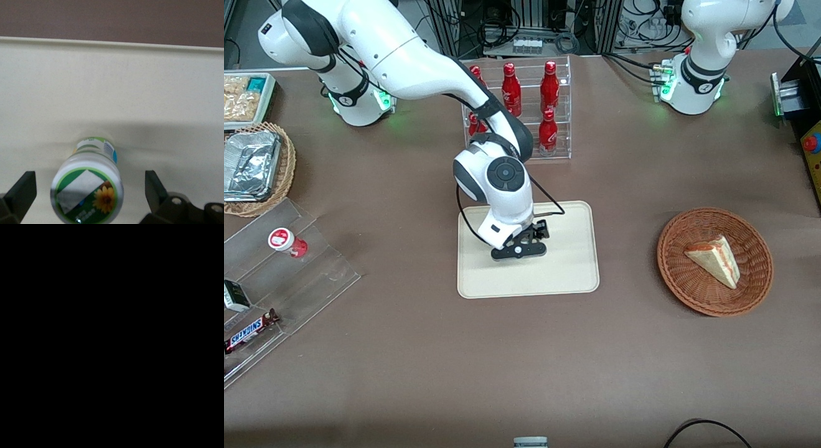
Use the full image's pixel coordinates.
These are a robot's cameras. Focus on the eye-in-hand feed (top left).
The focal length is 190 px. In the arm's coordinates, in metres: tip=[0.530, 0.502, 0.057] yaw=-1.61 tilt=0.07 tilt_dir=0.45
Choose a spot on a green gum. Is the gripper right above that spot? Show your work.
Green gum: pixel (88, 190)
Going straight down, the gripper lands at: (91, 172)
Offset right in the image: about 0.000 m
Offset up in the image: about -0.004 m
Image right, in the arm's axes = (cos(yaw), sin(yaw)) = (cos(-1.61), sin(-1.61)) = (-0.039, -0.999)
Image up, in the arm's axes = (-sin(yaw), cos(yaw)) = (0.999, -0.039)
Move = offset right * image right + offset up * image up = 0.000 * (-0.039, -0.999) + (-0.004) * (0.999, -0.039) = (-0.004, 0.000) m
New position = tip + move = (0.530, 0.502) + (-0.004, 0.000) = (0.526, 0.502) m
Distance to move = sqrt((-0.004)^2 + 0.000^2) = 0.004 m
Lined up (within 0.02 m)? 0.004 < 0.02, so yes
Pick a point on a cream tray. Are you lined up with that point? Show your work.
Cream tray: pixel (163, 89)
Going straight down, the gripper lands at: (91, 172)
Offset right in the image: about 0.077 m
Offset up in the image: about 0.070 m
Image right, in the arm's axes = (cos(yaw), sin(yaw)) = (cos(-1.61), sin(-1.61)) = (-0.039, -0.999)
Image up, in the arm's axes = (-sin(yaw), cos(yaw)) = (0.999, -0.039)
Move = offset right * image right + offset up * image up = 0.077 * (-0.039, -0.999) + 0.070 * (0.999, -0.039) = (0.067, -0.080) m
New position = tip + move = (0.530, 0.502) + (0.067, -0.080) = (0.597, 0.422) m
Distance to move = sqrt(0.067^2 + (-0.080)^2) = 0.104 m
Lined up (within 0.02 m)? 0.104 >= 0.02, so no
